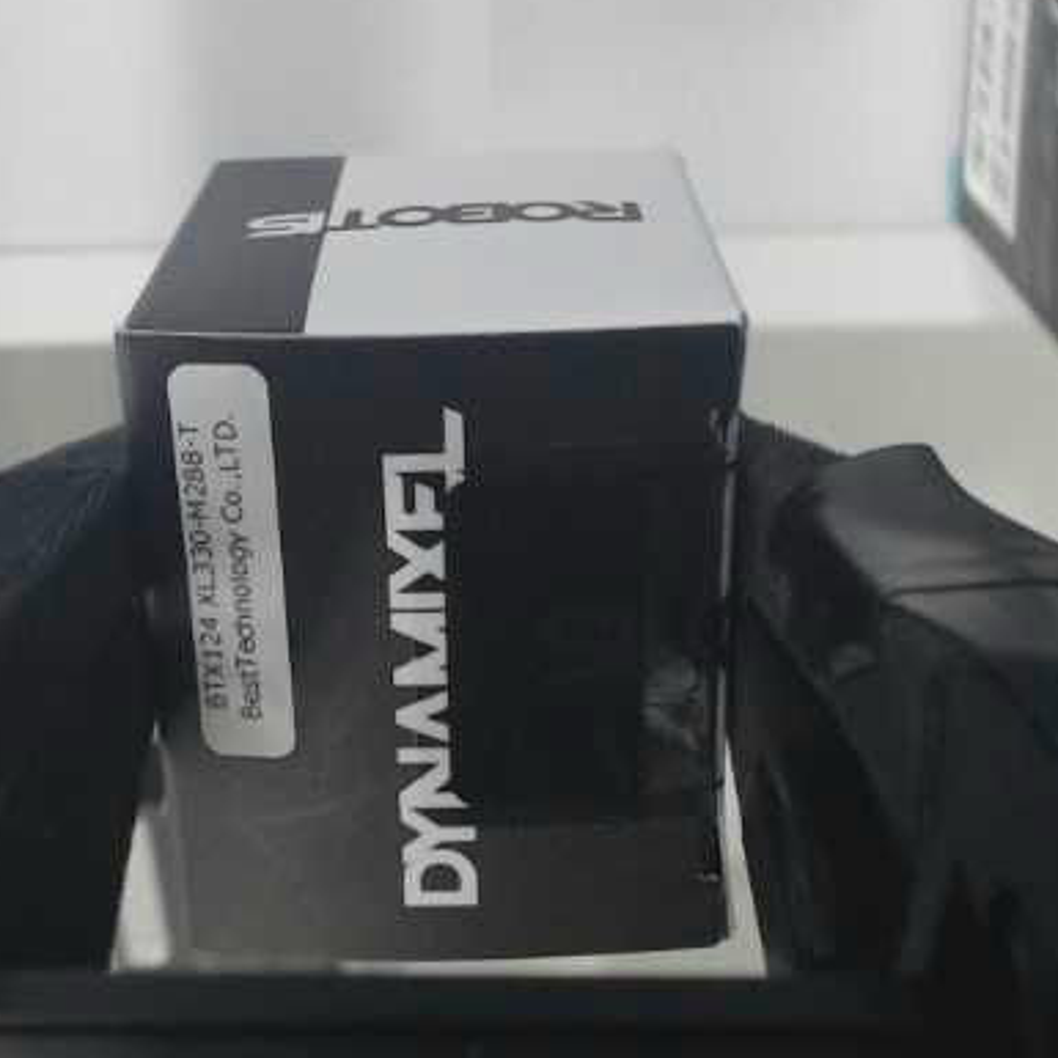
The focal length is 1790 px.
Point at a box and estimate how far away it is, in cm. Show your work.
Location: (432, 391)
Edges: (147, 562), (727, 551)
Size in the image = sqrt((727 - 147)^2 + (562 - 551)^2) = 580 px
True size: about 4.4 cm
Distance from the camera = focal length * true size / size in the image = 1790 * 4.4 / 580 = 13.6 cm
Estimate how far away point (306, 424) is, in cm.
13.1
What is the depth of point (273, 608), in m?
0.14
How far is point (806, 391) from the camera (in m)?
0.36
